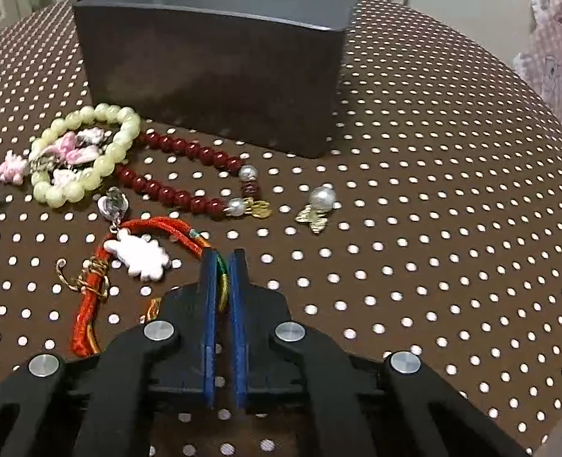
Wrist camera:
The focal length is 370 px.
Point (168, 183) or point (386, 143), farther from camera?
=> point (386, 143)
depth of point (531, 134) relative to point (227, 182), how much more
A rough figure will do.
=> approx. 0.05 meters
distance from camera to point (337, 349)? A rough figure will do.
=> approx. 0.08 meters
